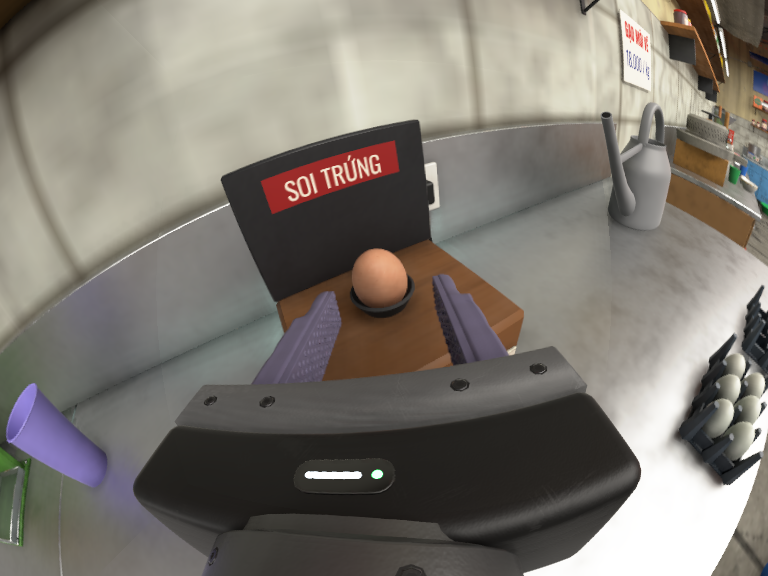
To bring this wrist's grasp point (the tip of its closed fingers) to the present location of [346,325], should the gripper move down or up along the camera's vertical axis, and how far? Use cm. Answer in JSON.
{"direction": "down", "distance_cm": 2.2}

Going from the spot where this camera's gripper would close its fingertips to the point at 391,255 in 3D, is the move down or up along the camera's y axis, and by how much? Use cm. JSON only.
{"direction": "up", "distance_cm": 3.2}

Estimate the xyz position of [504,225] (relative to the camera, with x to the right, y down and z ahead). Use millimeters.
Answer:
(255, -132, 568)

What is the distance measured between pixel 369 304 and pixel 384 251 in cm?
4.3

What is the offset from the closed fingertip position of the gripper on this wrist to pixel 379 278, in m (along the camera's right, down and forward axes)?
(-0.004, -0.015, 0.016)

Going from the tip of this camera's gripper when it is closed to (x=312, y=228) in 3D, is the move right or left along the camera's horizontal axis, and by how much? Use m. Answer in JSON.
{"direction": "left", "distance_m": 0.064}

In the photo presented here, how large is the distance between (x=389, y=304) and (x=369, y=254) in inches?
1.68

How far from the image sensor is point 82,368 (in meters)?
0.312

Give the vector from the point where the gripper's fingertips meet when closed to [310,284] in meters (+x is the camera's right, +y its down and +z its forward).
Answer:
(-0.072, -0.012, 0.089)

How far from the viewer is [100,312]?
0.990 feet

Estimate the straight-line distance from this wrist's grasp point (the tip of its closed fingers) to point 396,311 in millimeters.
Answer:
42

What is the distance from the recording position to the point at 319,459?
0.162ft

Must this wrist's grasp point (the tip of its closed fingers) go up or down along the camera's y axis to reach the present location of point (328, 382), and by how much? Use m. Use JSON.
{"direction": "down", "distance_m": 0.018}

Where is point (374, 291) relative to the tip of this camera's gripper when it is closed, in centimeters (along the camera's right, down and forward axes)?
(-0.8, -0.6, 2.2)

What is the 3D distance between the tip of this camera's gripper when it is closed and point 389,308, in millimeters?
32

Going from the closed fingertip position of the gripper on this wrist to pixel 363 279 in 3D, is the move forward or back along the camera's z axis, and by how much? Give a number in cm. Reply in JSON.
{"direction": "forward", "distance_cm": 1.9}

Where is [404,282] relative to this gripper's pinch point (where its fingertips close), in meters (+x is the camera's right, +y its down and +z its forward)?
(0.015, -0.012, 0.033)

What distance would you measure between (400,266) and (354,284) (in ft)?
0.121

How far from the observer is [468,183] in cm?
50.4

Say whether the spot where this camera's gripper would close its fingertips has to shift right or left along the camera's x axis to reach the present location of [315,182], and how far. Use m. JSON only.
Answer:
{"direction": "left", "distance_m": 0.057}
